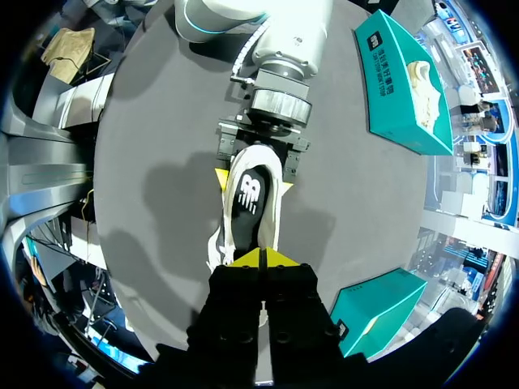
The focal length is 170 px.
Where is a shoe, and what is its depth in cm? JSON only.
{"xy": [249, 226], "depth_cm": 27.4}
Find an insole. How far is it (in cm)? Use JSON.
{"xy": [251, 194], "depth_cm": 26.3}
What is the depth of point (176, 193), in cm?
28.0
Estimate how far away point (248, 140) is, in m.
0.292
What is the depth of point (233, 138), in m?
0.231
